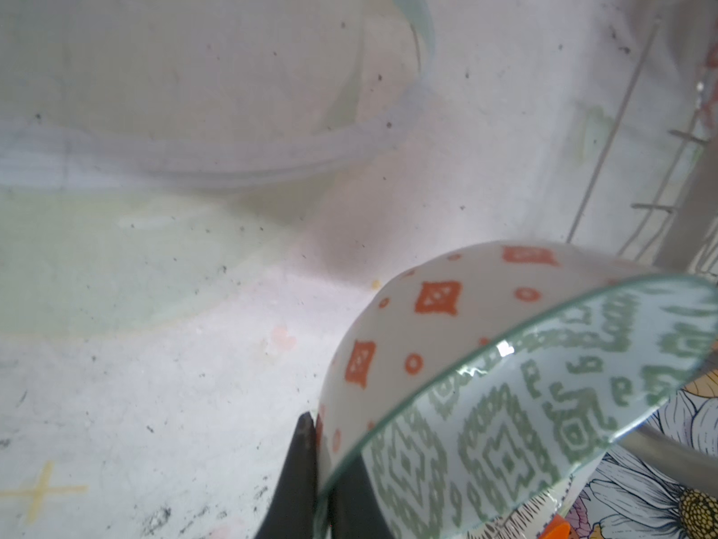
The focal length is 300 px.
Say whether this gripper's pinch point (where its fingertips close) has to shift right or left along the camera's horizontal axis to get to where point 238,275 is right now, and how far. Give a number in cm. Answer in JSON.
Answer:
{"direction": "left", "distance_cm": 4.3}

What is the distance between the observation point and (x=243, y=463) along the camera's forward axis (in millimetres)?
173

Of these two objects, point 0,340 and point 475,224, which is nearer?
point 0,340

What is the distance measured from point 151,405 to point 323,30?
6.63 inches

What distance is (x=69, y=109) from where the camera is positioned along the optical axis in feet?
0.273

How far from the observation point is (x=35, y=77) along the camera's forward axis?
0.252 feet

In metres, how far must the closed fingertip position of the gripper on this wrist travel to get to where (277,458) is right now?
0.116

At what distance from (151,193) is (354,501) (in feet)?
0.362

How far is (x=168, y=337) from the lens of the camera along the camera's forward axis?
12.4cm

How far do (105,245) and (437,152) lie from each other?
0.157 m

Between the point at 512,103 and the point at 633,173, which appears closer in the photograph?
the point at 512,103

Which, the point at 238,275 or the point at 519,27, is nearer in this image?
the point at 238,275

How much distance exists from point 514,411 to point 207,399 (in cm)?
14.3

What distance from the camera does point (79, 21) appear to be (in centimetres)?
7.8

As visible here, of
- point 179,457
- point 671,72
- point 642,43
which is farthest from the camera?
point 671,72

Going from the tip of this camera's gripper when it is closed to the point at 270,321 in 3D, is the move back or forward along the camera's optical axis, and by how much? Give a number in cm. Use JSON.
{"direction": "forward", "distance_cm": 5.3}

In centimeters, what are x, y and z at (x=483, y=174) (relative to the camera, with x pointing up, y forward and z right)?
(5.3, 19.0, 7.3)

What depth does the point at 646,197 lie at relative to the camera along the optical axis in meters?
0.313

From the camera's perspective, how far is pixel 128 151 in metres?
0.095

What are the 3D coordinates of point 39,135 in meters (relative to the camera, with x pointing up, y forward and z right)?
(0.039, 0.081, -0.099)

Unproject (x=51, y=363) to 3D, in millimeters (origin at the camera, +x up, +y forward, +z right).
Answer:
(-34, 104, -119)

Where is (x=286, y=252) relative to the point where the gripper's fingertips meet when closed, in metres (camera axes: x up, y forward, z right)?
(0.056, 0.045, -0.022)

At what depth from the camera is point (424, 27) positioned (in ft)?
0.448

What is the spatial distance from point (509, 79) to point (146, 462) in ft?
0.870

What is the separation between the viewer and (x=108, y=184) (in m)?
0.095

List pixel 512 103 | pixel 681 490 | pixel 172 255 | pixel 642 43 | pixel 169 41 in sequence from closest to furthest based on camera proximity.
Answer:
pixel 169 41 < pixel 172 255 < pixel 512 103 < pixel 642 43 < pixel 681 490

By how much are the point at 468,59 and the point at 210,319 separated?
0.564ft
